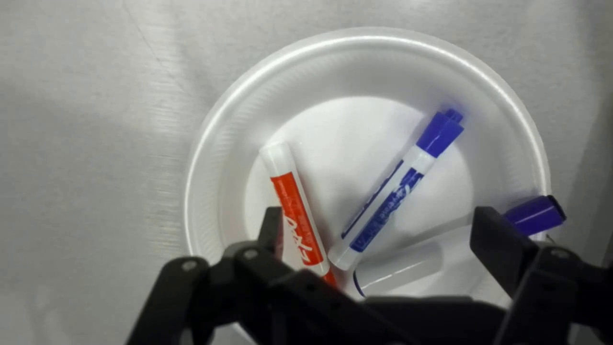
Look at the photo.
Suppose the blue-capped marker at (x=443, y=130) gets bumped rightward in the photo. Does that move it toward the centre? no
In a swap of the blue-capped marker at (x=443, y=130) and the orange-red label at (x=286, y=187), is the blue-capped marker at (x=443, y=130)'s trip across the image toward the right or left? left
